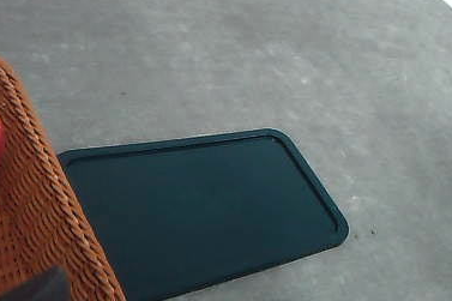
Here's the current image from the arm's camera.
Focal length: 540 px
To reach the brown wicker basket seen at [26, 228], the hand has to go left.
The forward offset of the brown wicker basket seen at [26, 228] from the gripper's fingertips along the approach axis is 25.9 cm.
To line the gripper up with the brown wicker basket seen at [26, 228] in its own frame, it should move 18.5 cm left and 13.0 cm down.
